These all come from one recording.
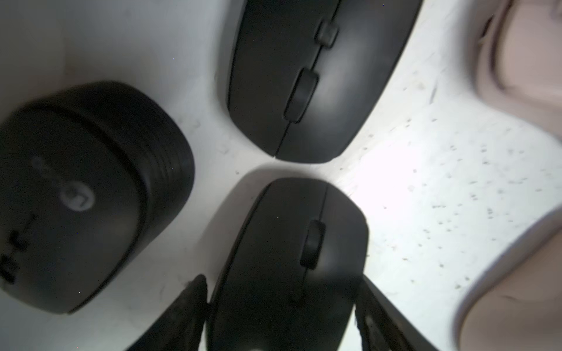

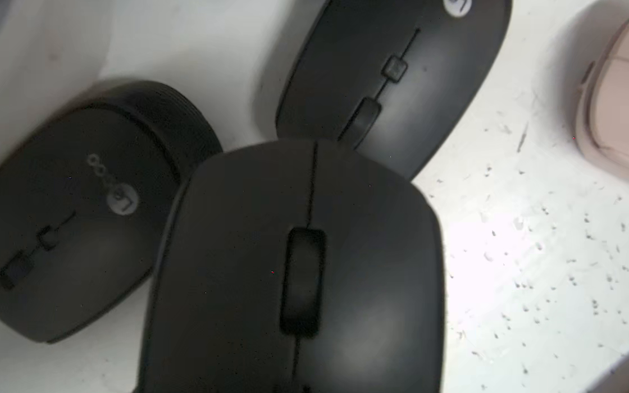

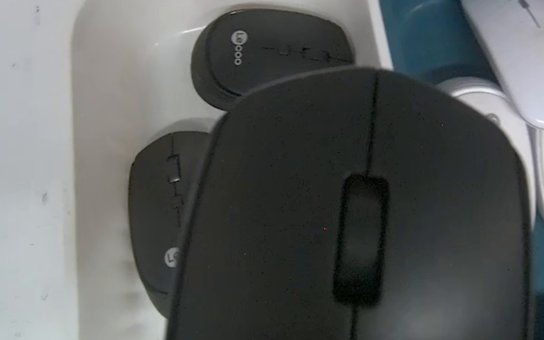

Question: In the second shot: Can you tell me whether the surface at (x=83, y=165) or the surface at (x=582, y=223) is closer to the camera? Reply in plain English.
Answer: Between the surface at (x=83, y=165) and the surface at (x=582, y=223), the one that comes first in depth is the surface at (x=83, y=165).

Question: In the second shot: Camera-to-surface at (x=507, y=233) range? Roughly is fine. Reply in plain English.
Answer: The camera's distance to the surface at (x=507, y=233) comes out to 16 cm.

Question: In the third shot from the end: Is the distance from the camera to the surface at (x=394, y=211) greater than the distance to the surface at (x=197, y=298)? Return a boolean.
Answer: true

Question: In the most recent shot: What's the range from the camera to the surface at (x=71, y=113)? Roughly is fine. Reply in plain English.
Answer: The distance between the lens and the surface at (x=71, y=113) is 23 cm.

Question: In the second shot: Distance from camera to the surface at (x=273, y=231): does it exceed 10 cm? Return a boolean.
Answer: false

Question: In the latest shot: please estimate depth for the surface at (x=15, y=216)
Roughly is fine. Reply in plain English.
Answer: Along the camera's viewing axis, the surface at (x=15, y=216) is 30 cm out.

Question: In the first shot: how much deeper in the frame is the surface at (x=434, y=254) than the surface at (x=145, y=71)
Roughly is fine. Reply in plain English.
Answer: Relative to the camera, the surface at (x=434, y=254) is deeper than the surface at (x=145, y=71) by 2 cm.

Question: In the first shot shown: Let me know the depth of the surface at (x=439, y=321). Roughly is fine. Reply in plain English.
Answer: The camera's distance to the surface at (x=439, y=321) comes out to 12 cm.

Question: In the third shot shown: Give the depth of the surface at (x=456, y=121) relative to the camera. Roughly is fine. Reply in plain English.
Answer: The surface at (x=456, y=121) lies at roughly 7 cm from the camera.

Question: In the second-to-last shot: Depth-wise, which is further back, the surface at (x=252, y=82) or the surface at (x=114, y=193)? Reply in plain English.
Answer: Of the surface at (x=252, y=82) and the surface at (x=114, y=193), the camera is farther from the surface at (x=252, y=82).

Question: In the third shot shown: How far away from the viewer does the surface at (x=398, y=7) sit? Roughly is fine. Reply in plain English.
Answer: The surface at (x=398, y=7) sits 27 cm from the camera.

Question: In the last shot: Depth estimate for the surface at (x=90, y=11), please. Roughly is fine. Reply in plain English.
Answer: The surface at (x=90, y=11) appears at a camera distance of 25 cm.

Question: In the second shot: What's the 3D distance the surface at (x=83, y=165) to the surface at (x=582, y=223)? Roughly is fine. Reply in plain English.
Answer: The actual distance between the surface at (x=83, y=165) and the surface at (x=582, y=223) is close to 19 cm.

